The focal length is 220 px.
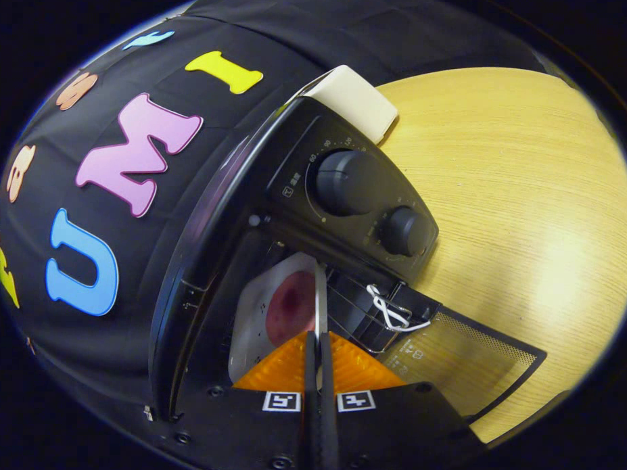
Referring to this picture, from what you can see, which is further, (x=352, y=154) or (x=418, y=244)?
(x=418, y=244)

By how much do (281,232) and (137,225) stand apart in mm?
628

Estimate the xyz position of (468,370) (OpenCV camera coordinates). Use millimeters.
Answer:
(132, 132, 118)

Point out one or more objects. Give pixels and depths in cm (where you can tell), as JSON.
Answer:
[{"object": "white plate", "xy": [261, 309]}, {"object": "wire rack", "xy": [356, 313]}, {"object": "toaster oven", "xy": [235, 214], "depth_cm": 8.8}]

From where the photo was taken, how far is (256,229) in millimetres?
98

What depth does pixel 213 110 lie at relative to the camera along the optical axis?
1.738 feet

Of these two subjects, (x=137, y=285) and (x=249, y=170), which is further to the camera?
(x=137, y=285)

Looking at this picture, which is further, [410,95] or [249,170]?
[410,95]

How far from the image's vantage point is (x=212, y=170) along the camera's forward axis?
0.579 metres

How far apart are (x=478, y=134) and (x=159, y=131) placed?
0.746m

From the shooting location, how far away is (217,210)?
0.085 metres

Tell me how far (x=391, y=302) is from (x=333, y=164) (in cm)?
11.8

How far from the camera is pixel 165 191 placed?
52.1 cm

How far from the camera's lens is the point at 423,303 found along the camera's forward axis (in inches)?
5.82

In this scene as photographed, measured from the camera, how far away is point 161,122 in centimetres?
45.5

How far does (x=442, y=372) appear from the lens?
0.135 meters

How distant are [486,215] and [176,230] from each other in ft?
2.261

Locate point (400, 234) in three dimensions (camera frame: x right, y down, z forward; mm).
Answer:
(56, -1, 135)
